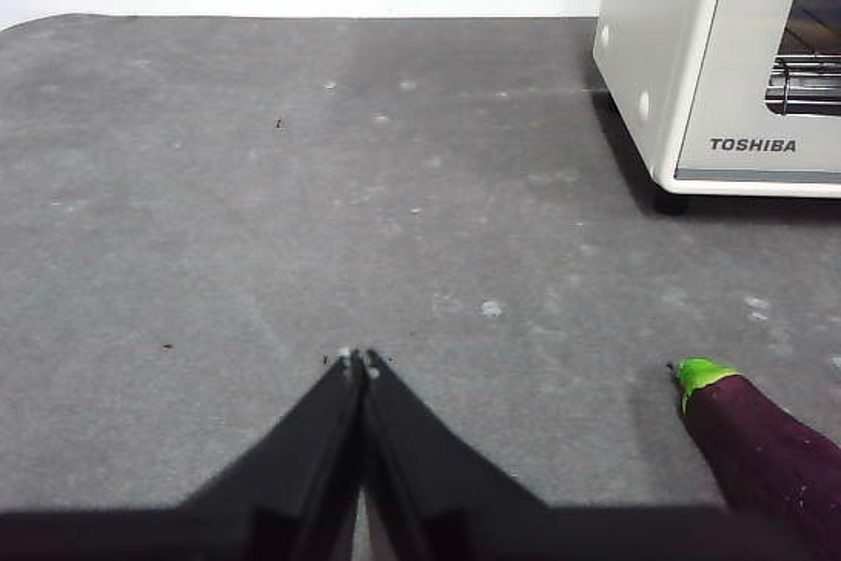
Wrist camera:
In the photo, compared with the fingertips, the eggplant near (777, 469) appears lower.
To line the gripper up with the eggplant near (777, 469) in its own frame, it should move 13.2 cm to the right and 7.8 cm down.
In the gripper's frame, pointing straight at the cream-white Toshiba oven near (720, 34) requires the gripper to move up.
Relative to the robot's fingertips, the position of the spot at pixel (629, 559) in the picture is lower.
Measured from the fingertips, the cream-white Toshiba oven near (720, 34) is 28.7 cm away.
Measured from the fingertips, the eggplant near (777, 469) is 17.2 cm away.
